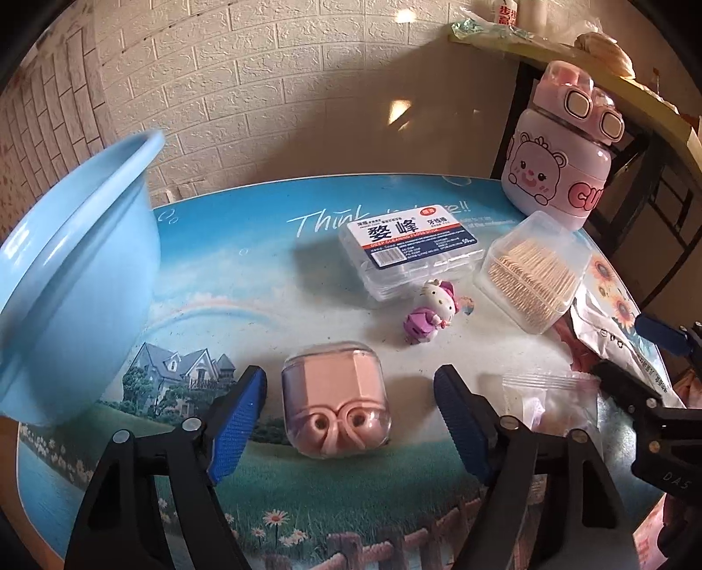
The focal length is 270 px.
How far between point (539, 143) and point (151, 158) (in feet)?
0.88

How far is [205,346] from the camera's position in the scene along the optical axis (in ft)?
0.43

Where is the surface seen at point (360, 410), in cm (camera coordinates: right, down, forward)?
(0.4, 4.0, 8.9)

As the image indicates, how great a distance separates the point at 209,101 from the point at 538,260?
0.72 m

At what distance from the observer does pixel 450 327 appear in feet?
0.46

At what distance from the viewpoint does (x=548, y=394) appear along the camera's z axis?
0.11 meters

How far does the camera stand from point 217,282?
6.35 inches

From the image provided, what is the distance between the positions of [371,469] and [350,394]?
39 millimetres

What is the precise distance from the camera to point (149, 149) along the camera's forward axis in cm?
8.8

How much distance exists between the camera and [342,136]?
0.60 metres

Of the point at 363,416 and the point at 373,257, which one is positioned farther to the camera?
the point at 373,257

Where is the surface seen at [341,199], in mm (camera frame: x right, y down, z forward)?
(-8, -83, 217)

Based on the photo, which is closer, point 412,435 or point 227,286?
point 412,435

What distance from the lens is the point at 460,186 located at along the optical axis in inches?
9.45

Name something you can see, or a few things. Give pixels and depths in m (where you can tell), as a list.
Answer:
- table (246, 272): 0.166 m
- pink case (336, 401): 0.090 m
- blue basin (75, 272)

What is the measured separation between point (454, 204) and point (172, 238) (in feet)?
0.82

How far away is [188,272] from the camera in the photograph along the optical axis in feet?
0.55
